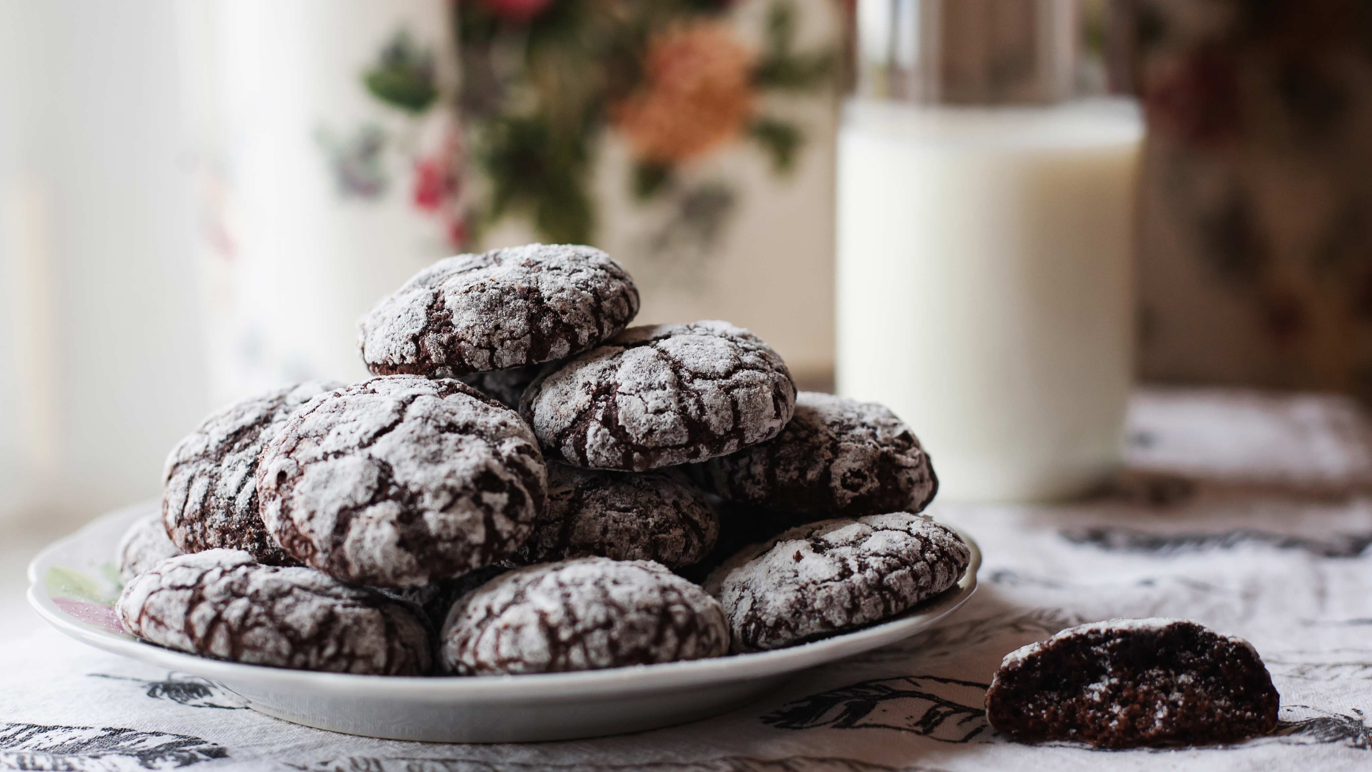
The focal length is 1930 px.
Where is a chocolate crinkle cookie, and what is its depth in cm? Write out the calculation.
Location: (272, 616)
Edges: (124, 591), (428, 643)
Size in the image = √((428 − 124)² + (643 − 591)²) = 308 px
Real size ≈ 5.8 cm
Depth = focal length × real size ÷ size in the image = 1930 × 5.8 ÷ 308 = 36.3 cm
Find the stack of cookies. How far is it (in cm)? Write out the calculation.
Location: (537, 492)
Edges: (125, 540), (935, 478)
Size in the image = √((935 − 125)² + (540 − 478)²) = 812 px
Real size ≈ 16.6 cm
Depth = focal length × real size ÷ size in the image = 1930 × 16.6 ÷ 812 = 39.5 cm
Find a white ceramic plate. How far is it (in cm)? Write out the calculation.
Location: (448, 702)
Edges: (29, 599), (948, 613)
Size in the image = √((948 − 29)² + (613 − 599)²) = 919 px
Real size ≈ 17.5 cm
Depth = focal length × real size ÷ size in the image = 1930 × 17.5 ÷ 919 = 36.8 cm
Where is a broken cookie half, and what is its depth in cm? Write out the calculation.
Location: (1135, 687)
Edges: (987, 693), (1272, 687)
Size in the image = √((1272 − 987)² + (693 − 687)²) = 285 px
Real size ≈ 5.7 cm
Depth = focal length × real size ÷ size in the image = 1930 × 5.7 ÷ 285 = 38.6 cm
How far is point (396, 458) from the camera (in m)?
0.372
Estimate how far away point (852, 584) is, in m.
0.381
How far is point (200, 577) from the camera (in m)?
0.370
